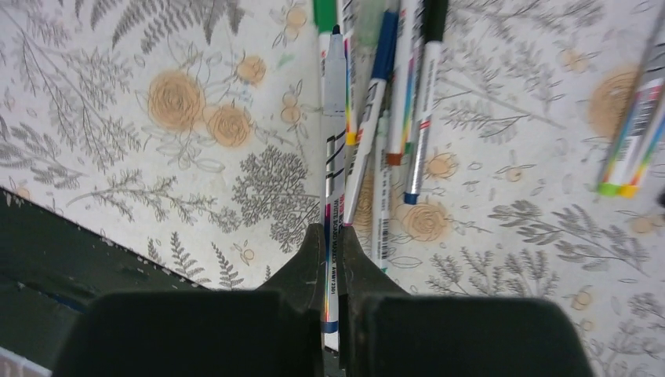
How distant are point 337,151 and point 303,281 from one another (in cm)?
6.0

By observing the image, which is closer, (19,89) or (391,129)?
(391,129)

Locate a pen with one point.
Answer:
(332, 140)

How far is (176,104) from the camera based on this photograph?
22.9 cm

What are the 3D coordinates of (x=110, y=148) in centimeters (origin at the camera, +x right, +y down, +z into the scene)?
(-15.9, -3.1, 23.7)

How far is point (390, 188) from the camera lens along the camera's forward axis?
0.734ft

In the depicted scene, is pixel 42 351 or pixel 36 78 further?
pixel 42 351

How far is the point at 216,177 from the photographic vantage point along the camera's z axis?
23.4cm

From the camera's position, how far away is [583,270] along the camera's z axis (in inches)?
8.86

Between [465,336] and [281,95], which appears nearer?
[465,336]

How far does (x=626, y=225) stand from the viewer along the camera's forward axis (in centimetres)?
21.9

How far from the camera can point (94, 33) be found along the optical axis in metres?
0.226

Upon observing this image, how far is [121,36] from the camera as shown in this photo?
22.5 centimetres

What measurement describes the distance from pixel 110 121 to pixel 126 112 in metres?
0.014

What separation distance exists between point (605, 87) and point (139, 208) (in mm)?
319

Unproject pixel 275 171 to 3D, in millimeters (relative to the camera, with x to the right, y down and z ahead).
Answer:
(-41, -14, 230)

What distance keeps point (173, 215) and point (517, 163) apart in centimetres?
23.6

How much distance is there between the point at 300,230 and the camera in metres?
0.235
